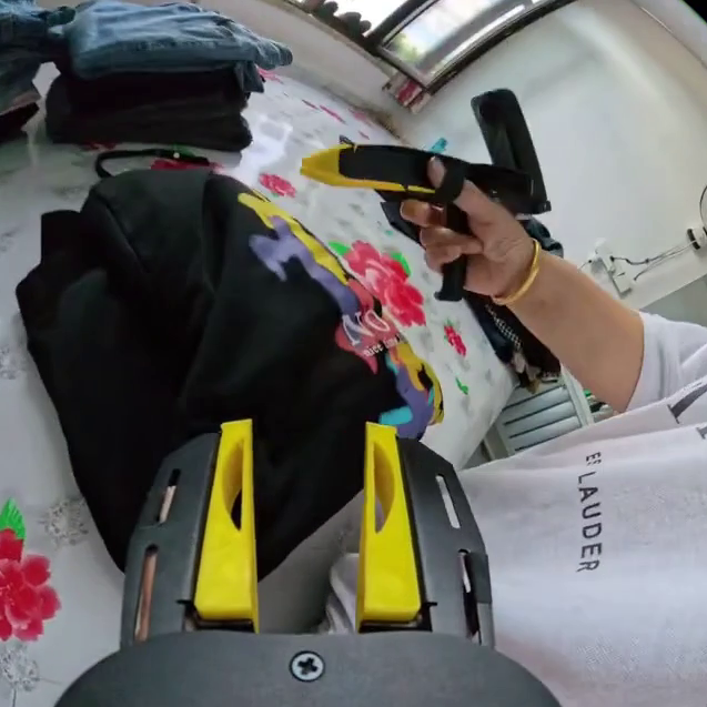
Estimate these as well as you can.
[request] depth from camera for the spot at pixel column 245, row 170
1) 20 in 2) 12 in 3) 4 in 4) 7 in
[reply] 1
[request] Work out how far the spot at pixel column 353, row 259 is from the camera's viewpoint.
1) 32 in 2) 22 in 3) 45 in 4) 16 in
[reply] 2
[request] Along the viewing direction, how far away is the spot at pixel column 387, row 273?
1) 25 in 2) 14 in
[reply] 1
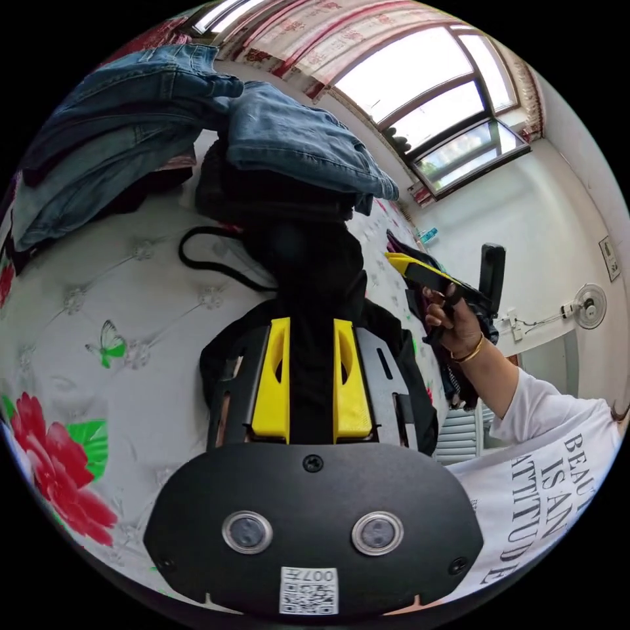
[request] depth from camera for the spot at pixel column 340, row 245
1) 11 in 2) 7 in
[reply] 1
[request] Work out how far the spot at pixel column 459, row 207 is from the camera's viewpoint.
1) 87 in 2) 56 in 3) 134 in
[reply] 2
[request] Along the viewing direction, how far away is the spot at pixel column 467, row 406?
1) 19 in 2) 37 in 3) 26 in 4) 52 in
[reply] 3
